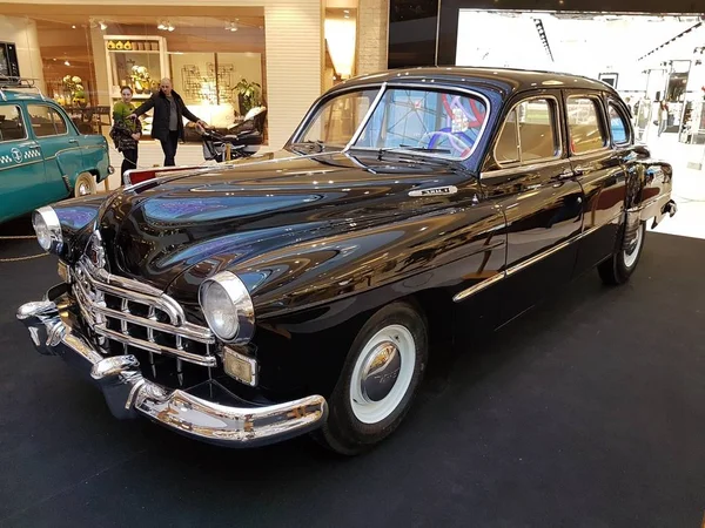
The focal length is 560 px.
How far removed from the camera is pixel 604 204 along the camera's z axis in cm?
386

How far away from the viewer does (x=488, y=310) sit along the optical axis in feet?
9.48

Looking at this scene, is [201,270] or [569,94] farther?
[569,94]

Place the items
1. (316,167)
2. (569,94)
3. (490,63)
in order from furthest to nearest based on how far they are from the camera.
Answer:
(490,63) > (569,94) > (316,167)

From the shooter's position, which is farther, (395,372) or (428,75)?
(428,75)

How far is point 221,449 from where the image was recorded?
2490 mm

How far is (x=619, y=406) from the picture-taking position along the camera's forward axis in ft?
9.53

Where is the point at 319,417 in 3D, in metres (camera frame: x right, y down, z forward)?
(-0.12, 0.55, 1.99)

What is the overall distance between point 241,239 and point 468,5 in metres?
8.32

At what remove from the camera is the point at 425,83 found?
3.19 meters

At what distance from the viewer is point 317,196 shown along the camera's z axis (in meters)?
2.59

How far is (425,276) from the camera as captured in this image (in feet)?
7.91

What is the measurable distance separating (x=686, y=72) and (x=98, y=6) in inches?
432

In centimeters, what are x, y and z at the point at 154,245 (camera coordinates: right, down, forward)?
(-82, -8, 230)

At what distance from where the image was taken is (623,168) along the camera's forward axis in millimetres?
4129

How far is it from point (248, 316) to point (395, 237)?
0.78 metres

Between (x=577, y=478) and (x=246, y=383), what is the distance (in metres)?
1.46

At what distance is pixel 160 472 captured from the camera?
2.34 meters

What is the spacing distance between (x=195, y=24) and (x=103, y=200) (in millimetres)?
9093

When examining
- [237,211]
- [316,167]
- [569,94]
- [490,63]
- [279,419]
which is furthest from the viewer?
[490,63]

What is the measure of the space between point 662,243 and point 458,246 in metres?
4.76

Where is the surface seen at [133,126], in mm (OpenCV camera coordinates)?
(-3101, -1954, 7855)

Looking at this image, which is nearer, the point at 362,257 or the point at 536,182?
the point at 362,257
